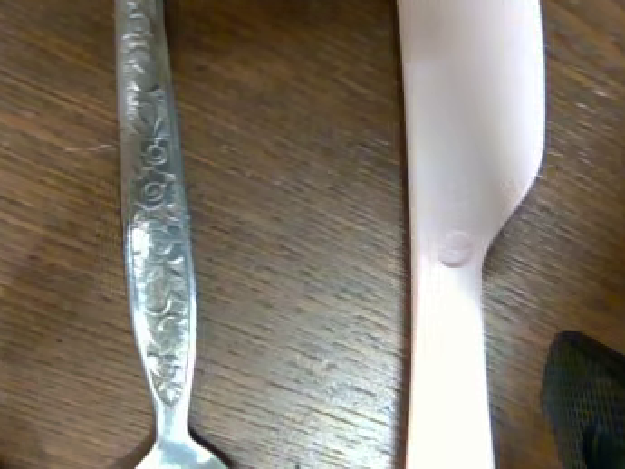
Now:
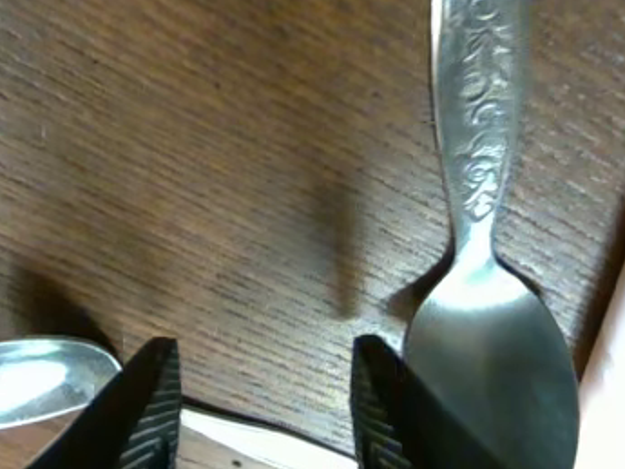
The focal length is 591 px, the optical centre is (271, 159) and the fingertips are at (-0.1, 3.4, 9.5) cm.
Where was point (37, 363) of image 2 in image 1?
out of view
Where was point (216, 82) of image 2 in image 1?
[58, 338]
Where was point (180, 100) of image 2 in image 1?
[32, 354]
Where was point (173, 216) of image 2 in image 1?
[34, 443]
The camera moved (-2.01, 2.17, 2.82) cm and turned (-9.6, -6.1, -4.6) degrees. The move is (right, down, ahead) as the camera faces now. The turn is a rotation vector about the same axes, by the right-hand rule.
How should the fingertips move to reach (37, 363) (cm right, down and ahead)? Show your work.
Match in image 1: out of view, so can't triangulate
Depth ≈ 9.7 cm
Right of the camera = (x - centre x) · depth / focal length = (37 - 271) · 9.7 / 591 = -3.8 cm
Down from the camera = (y - centre y) · depth / focal length = (363 - 159) · 9.7 / 591 = 3.3 cm
From the fingertips = (right, down, depth) - fingertips = (-3.8, 3.3, 9.7) - (-0.1, 3.4, 9.5) = (-3.7, -0.1, 0.2) cm
If I closed now, would that point be between the fingertips? maybe
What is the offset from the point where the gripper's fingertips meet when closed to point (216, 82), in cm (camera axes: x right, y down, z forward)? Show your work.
Match in image 1: (58, 338)
Lens distortion: small
Corrected for the turn = (58, 338) rotated by (9.6, 6.1, 4.6) degrees = (124, 216)
Disparity in y = 216 - 82 = 134 px
Pixels from centre = 216 - 159 = 57 px
Depth = (focal length · move down - pixels from centre · move ahead) / disparity = (591 · 2.17 - 57 · 2.82) / 134 = (1282.47 - 160.74) / 134 = 1121.73 / 134 = 8.4 cm
Right of the camera = (x - centre x) · depth / focal length = (216 - 271) · 8.4 / 591 = -0.8 cm
Down from the camera = (y - centre y) · depth / focal length = (82 - 159) · 8.4 / 591 = -1.1 cm
From the fingertips = (right, down, depth) - fingertips = (-0.8, -1.1, 8.4) - (-0.1, 3.4, 9.5) = (-0.7, -4.5, -1.1) cm
If I closed now, would that point be between the fingertips? no
